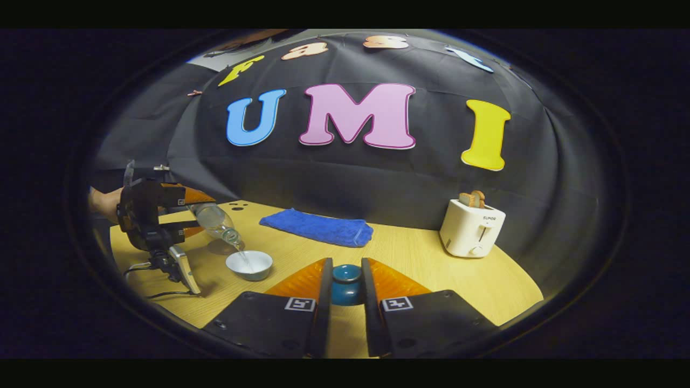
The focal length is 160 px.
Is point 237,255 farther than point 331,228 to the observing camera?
No

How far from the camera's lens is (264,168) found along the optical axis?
0.603 meters

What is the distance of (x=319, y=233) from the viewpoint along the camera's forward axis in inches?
17.53

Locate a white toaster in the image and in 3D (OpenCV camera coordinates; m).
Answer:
[472, 226], at (0.307, 0.052, 0.295)

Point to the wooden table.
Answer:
(420, 259)

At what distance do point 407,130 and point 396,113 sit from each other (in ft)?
0.226

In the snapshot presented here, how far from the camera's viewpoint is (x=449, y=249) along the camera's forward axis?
350mm

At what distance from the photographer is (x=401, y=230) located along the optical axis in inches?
20.37

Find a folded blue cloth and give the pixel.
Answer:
(317, 227)

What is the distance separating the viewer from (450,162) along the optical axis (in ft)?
1.356

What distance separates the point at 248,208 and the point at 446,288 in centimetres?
76.6

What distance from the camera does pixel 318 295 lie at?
81 millimetres

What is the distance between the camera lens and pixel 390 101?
0.377 m

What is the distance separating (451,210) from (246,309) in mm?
531

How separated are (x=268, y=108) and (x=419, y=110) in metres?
0.560

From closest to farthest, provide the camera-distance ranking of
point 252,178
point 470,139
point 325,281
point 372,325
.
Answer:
point 372,325
point 325,281
point 470,139
point 252,178

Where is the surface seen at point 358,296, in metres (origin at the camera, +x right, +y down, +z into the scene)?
(0.010, 0.077, 0.105)

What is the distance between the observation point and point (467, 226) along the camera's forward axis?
0.305 m

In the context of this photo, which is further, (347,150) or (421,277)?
(347,150)

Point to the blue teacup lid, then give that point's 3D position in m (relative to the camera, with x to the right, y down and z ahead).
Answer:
(345, 284), at (0.000, 0.069, 0.113)

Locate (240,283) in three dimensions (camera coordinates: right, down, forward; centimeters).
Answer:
(-18.1, 15.1, 20.2)

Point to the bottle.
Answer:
(216, 222)
